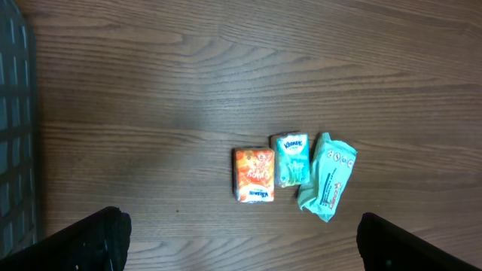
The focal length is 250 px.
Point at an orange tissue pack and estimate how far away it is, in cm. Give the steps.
Location: (253, 175)
Edges: (253, 147), (253, 202)
Apparent size = 202 - 147 = 55 px
Actual size ≈ 7.7 cm
Distance = focal length · actual size / apparent size = 250 · 7.7 / 55 = 35.0 cm
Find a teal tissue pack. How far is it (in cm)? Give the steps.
Location: (291, 159)
Edges: (287, 132), (295, 185)
Apparent size = √((295 - 287)² + (185 - 132)²) = 54 px
Actual size ≈ 7.8 cm
Distance = focal length · actual size / apparent size = 250 · 7.8 / 54 = 36.1 cm
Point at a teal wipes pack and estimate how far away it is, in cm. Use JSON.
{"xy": [328, 175], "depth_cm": 36.9}
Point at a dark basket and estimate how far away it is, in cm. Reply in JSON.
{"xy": [15, 129], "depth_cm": 22.1}
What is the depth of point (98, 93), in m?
0.295
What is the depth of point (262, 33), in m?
0.337
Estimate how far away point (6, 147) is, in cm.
20.5
